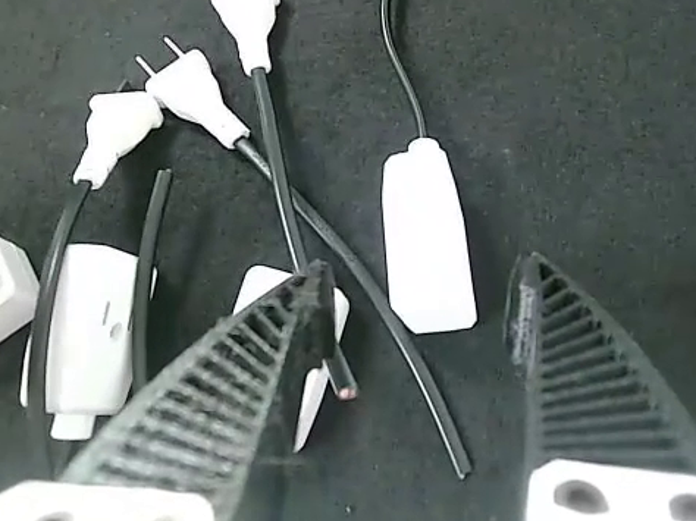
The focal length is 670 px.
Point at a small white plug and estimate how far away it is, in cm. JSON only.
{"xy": [247, 2], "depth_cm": 24.2}
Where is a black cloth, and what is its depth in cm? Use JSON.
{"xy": [629, 27], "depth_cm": 21.9}
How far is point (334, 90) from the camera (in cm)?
23.3
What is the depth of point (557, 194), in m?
0.204
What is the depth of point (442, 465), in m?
0.184
